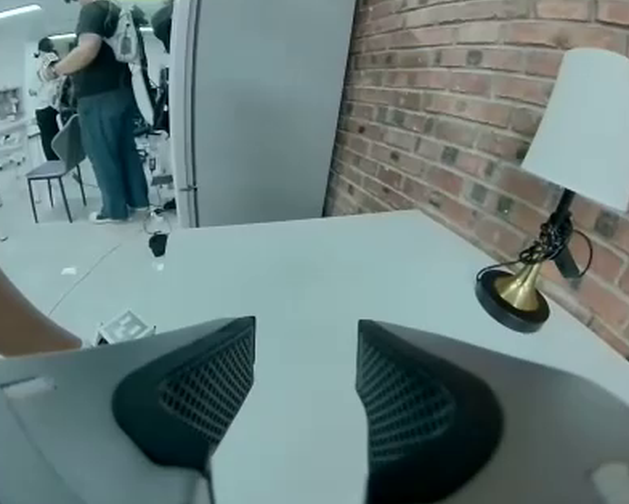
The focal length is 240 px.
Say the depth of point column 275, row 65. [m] roughly 0.568 m
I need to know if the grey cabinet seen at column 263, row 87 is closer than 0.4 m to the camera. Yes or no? no
